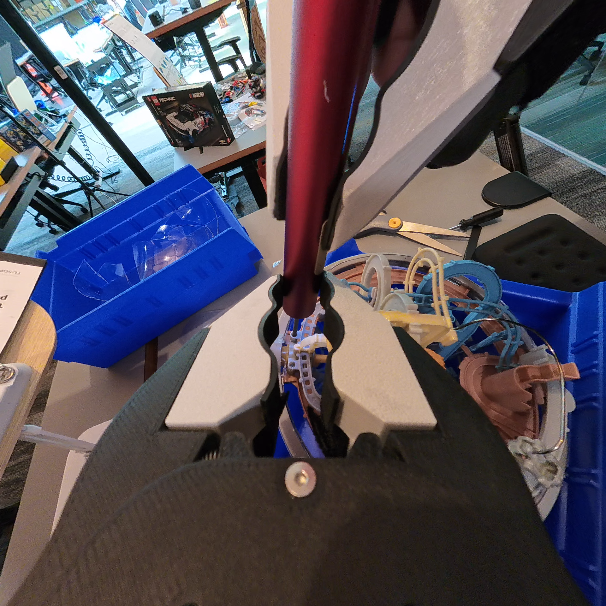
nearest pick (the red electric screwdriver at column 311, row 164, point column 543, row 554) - point column 543, row 554
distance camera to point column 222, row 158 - 52 inches
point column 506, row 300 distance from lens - 9 inches
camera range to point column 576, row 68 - 81 inches
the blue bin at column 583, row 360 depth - 7 inches
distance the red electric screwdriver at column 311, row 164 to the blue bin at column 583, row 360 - 9 inches
